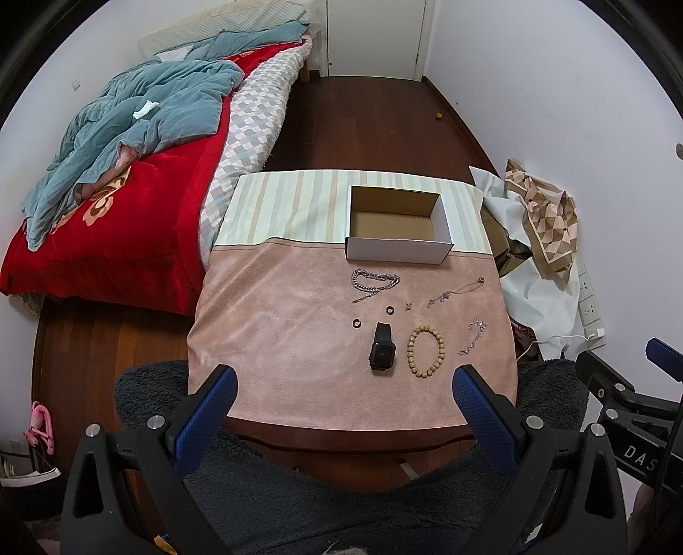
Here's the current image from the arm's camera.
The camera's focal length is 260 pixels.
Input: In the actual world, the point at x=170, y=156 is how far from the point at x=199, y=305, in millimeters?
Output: 465 mm.
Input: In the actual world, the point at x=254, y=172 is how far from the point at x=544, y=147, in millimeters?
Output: 1128 mm.
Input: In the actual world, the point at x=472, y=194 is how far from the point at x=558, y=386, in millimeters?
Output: 474 mm.
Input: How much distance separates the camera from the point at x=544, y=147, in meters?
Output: 0.734 m.
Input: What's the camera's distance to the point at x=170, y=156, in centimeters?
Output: 53.9 cm.
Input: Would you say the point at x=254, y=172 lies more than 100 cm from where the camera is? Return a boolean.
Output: False
